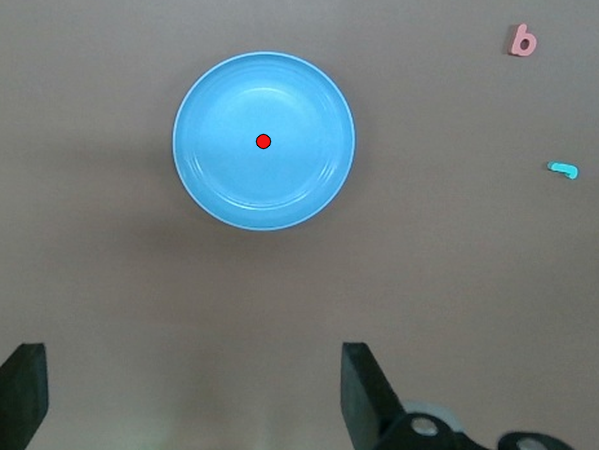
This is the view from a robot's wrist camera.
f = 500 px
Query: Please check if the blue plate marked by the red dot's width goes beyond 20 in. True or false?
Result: False
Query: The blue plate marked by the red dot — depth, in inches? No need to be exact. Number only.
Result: 22
